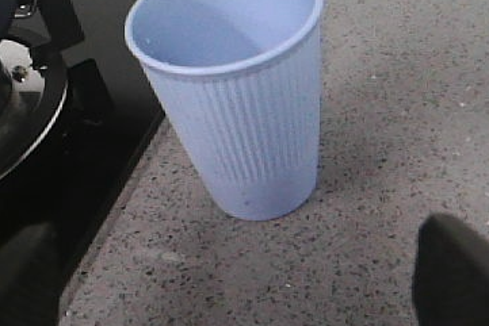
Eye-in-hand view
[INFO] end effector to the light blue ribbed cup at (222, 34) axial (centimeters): 20.5
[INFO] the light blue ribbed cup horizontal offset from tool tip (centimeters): left 0.6
